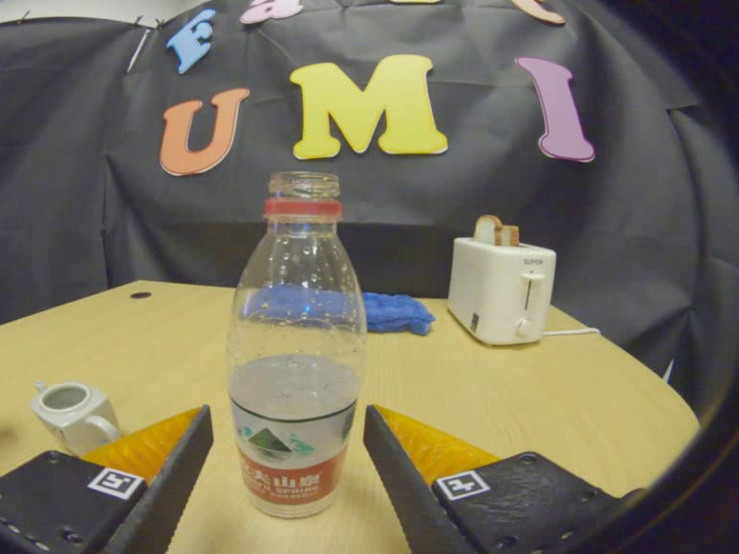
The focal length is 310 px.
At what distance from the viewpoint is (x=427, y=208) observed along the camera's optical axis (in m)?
0.61

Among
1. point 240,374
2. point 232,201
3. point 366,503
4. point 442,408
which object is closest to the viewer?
point 240,374

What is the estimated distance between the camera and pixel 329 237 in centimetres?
12.2

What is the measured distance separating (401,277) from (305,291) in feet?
1.88

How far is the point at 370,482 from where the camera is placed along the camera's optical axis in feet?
0.59

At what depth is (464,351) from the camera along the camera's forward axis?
429 mm

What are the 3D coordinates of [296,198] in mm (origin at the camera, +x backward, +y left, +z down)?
(-113, 27, -35)

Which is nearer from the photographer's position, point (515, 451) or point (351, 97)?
point (515, 451)

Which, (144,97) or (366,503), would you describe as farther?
(144,97)

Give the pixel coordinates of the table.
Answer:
(539,413)

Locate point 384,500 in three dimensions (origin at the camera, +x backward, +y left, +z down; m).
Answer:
(-0.161, -0.024, 0.175)

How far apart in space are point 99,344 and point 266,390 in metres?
0.44

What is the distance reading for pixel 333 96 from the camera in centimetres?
61.3

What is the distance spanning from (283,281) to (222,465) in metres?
0.19

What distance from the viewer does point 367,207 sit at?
0.64m

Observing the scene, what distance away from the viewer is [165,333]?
0.42m

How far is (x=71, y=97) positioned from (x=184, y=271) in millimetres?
974

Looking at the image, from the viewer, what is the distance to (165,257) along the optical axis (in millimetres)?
781
